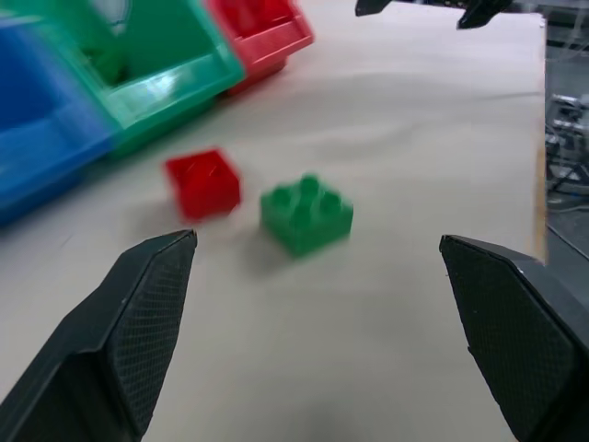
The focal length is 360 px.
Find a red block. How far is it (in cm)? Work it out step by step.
Position in the image: (205, 181)
Opposite edges: (174, 192), (237, 176)
Span in the image = sqrt((237 - 174)^2 + (192 - 176)^2) = 65 px
Actual span ≈ 3.1 cm
Depth = focal length * actual span / span in the image = 360 * 3.1 / 65 = 17.2 cm
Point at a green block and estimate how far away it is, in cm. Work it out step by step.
Position in the image: (306, 214)
Opposite edges: (269, 230), (342, 198)
Span in the image = sqrt((342 - 269)^2 + (230 - 198)^2) = 80 px
Actual span ≈ 3.9 cm
Depth = focal length * actual span / span in the image = 360 * 3.9 / 80 = 17.6 cm
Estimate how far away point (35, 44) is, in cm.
17.5
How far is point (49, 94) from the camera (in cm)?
17.5
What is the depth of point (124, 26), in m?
0.291
